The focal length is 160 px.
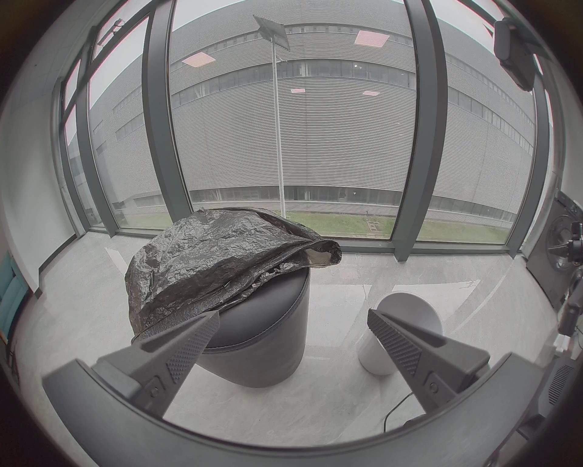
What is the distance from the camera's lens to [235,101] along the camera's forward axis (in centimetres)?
62.5

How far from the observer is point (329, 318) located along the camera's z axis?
1.955 ft

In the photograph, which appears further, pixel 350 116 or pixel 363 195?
pixel 363 195

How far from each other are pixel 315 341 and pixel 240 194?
2.821ft

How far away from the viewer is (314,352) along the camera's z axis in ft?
1.573

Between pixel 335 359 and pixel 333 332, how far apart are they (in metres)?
0.108

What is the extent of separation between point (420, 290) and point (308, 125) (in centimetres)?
101.9

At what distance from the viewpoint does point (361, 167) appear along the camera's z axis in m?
0.744

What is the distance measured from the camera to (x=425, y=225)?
0.843m

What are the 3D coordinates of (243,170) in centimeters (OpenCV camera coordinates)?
(-26.7, -36.7, 83.2)

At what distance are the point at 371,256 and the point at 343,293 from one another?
1.175 ft

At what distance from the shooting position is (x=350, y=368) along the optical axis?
1.376ft

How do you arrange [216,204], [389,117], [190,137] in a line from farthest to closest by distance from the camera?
[216,204]
[190,137]
[389,117]

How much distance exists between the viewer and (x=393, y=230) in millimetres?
909

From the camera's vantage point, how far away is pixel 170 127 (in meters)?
0.681

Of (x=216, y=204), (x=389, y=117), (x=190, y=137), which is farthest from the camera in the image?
(x=216, y=204)

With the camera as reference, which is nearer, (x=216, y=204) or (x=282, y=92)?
(x=282, y=92)

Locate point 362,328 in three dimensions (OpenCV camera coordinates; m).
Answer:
(0.288, 0.379, 0.543)

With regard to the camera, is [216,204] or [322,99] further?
[216,204]

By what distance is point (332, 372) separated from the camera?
41.3cm

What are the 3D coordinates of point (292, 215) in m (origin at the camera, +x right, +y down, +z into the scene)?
(0.009, -0.117, 0.959)

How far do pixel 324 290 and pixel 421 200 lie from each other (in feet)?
2.192

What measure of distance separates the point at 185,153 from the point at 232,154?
1.118 feet
